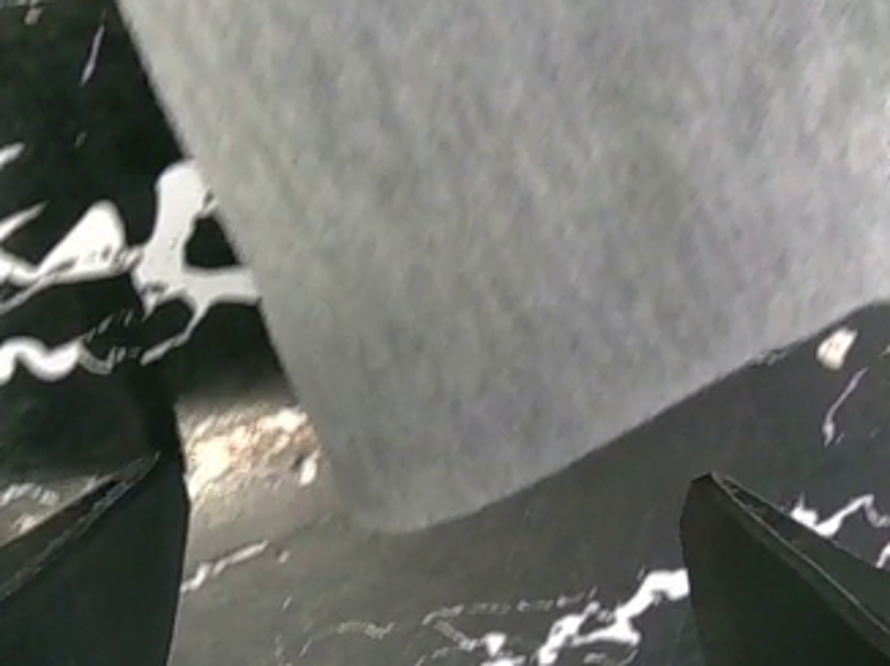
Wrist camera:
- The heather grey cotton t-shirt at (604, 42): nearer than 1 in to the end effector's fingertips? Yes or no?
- no
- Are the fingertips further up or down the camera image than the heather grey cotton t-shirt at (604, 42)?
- down
